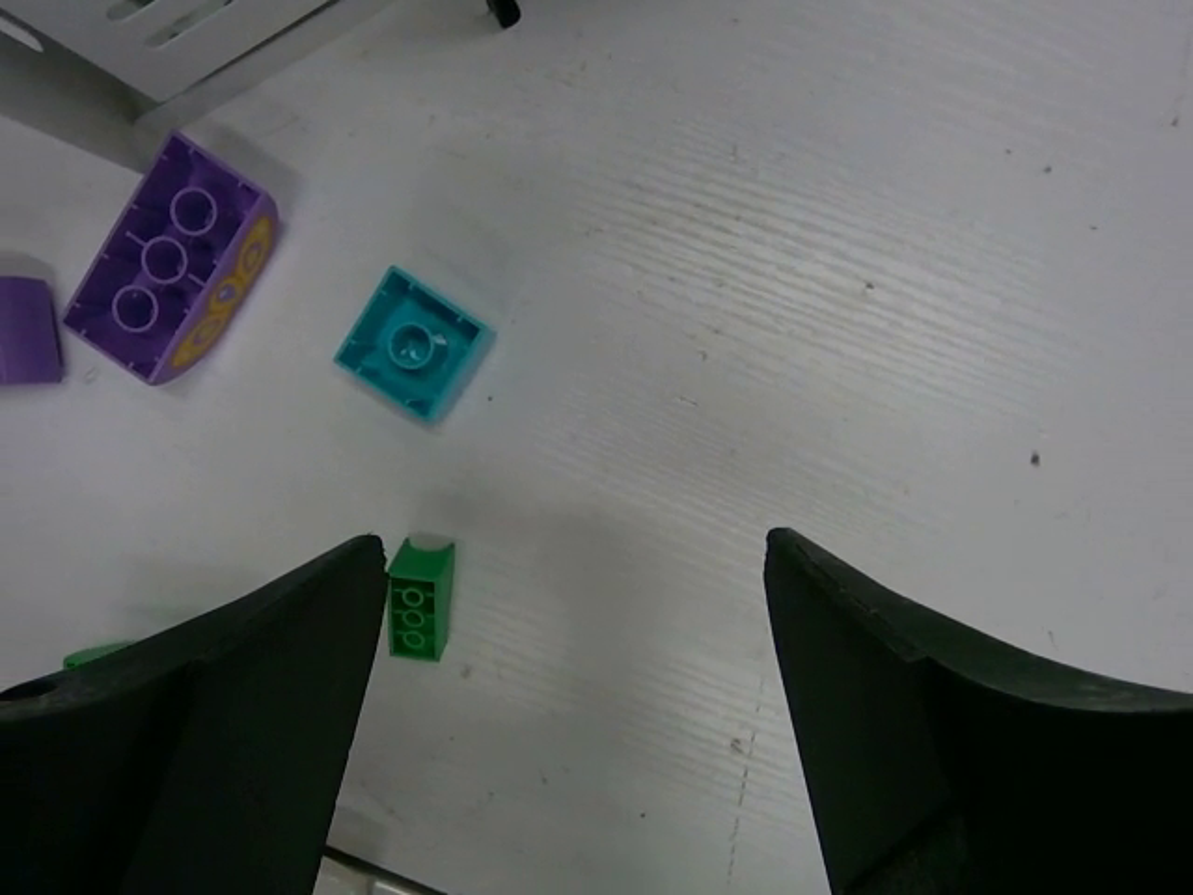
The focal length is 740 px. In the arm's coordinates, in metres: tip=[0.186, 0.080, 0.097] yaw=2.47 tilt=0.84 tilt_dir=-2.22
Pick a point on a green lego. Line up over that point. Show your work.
Green lego: at (420, 573)
Spot straight below the gripper: (593, 506)
Gap right in the image ≈ -0.050 m
Gap up in the image ≈ -0.018 m
Image right, in the arm's axes = (cos(yaw), sin(yaw)) = (cos(2.47), sin(2.47)) = (-0.783, 0.622)
Image up, in the arm's axes = (-sin(yaw), cos(yaw)) = (-0.622, -0.783)
Move = gap right × image right + gap up × image up = -0.050 × (-0.783, 0.622) + (-0.018) × (-0.622, -0.783) = (0.050, -0.017) m
Target = tip + move = (0.186, 0.080) + (0.050, -0.017) = (0.236, 0.063) m
Distance to move = √(0.050² + (-0.017)²) = 0.053 m
Already lined up (within 0.02 m)? 0.053 ≥ 0.02, so no
